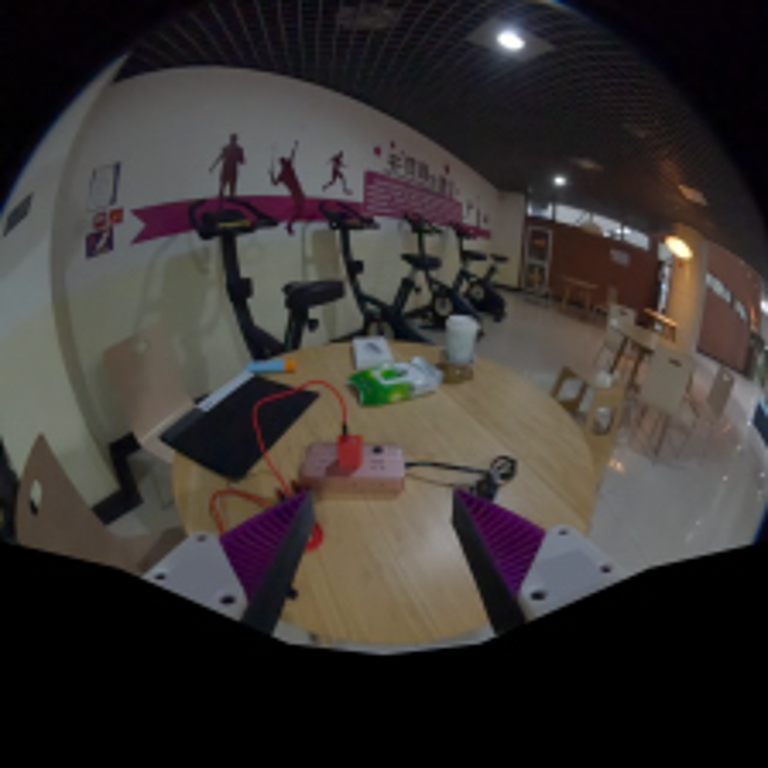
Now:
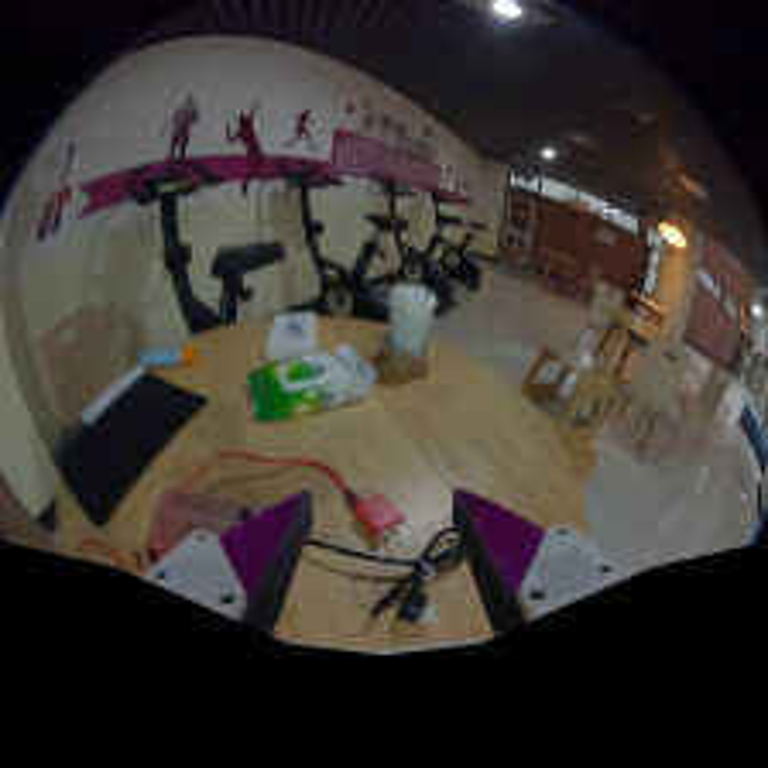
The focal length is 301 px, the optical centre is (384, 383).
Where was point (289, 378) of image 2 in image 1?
[384, 377]
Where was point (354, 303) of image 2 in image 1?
[395, 335]
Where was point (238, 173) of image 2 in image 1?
[284, 214]
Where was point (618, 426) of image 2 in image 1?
[636, 435]
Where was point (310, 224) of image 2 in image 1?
[351, 263]
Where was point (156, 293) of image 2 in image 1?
[211, 321]
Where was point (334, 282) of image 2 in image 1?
[375, 316]
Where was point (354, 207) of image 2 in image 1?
[386, 247]
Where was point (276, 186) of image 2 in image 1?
[317, 227]
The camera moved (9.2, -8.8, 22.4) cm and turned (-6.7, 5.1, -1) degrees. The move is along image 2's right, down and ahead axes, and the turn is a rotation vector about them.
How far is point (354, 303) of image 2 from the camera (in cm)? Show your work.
Match in image 1: (395, 335)
Lens distortion: small
Without the rotation = (395, 335) rotated by (6.7, -5.1, 1) degrees = (369, 298)
Shift in x = 369 − 354 = 15 px
Pixels from centre = 369 − 384 = -15 px
Depth = (focal length × move right − pixels from centre × move ahead) / shift = (301 × 9.2 − (-15) × 22.4) / 15 = (2769.2 − (-336)) / 15 = 3105.2 / 15 = 207.0 cm
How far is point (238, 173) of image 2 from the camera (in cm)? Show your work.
Match in image 1: (284, 214)
Lens distortion: too large to triangulate
Depth ≈ 149.2 cm
